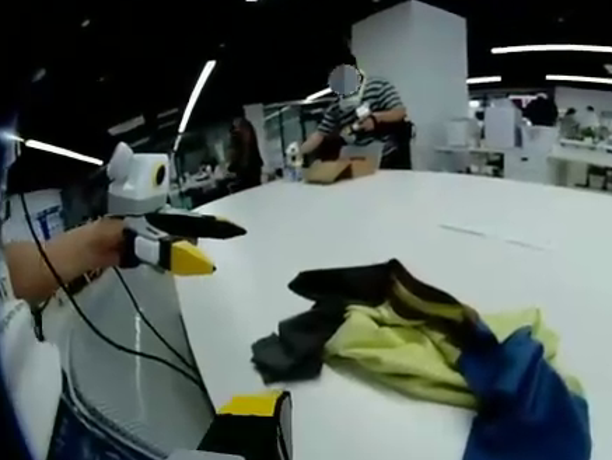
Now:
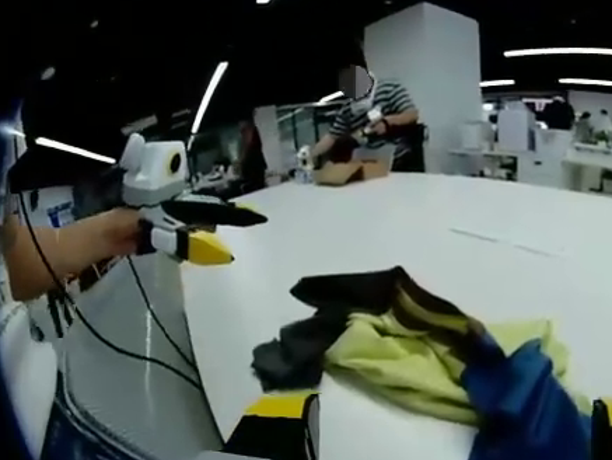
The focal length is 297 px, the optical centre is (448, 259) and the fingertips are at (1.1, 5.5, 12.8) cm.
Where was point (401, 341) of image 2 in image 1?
[398, 330]
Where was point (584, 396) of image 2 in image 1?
[574, 377]
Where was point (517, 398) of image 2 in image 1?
[511, 380]
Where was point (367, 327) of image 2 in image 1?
[365, 318]
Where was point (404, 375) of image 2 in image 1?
[402, 362]
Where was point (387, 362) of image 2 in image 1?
[385, 351]
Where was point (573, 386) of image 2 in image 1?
[563, 368]
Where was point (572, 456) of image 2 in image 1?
[566, 433]
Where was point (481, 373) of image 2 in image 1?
[476, 358]
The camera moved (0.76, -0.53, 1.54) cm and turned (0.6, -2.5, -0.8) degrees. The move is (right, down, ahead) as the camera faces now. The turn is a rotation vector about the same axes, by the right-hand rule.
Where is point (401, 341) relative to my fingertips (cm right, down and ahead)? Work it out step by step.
In image 1: (398, 330)
Lens distortion: small
Corrected for the turn = (398, 330) rotated by (-0.6, 2.5, 0.8) degrees = (410, 332)
Disparity in x = 410 - 401 = 9 px, too small to triangulate
Estimated depth ≈ 30.0 cm
Right of the camera ≈ -5.0 cm
Down from the camera ≈ 8.6 cm
From the fingertips = (right, down, depth) - fingertips = (-5.0, 8.6, 30.0) - (1.1, 5.5, 12.8) = (-6.1, 3.1, 17.2) cm
Between the fingers? no
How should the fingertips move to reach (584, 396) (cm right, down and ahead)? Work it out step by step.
In image 1: (574, 377)
Lens distortion: too large to triangulate
Estimated depth ≈ 23.6 cm
Right of the camera ≈ 12.7 cm
Down from the camera ≈ 12.8 cm
From the fingertips = (right, down, depth) - fingertips = (12.7, 12.8, 23.6) - (1.1, 5.5, 12.8) = (11.6, 7.3, 10.8) cm
Between the fingers? no
